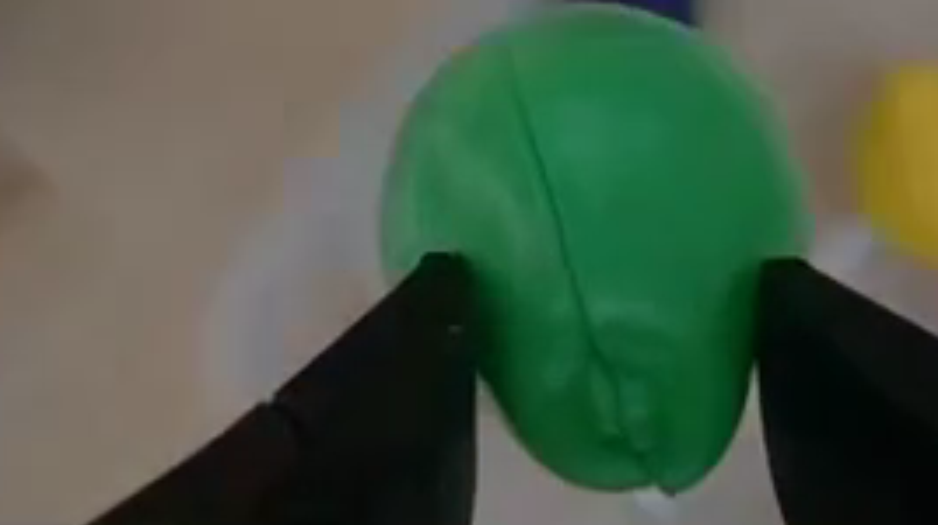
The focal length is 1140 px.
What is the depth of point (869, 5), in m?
0.282
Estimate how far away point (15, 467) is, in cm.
25.2
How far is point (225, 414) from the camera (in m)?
0.261
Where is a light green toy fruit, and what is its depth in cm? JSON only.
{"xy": [596, 274], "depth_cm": 10.7}
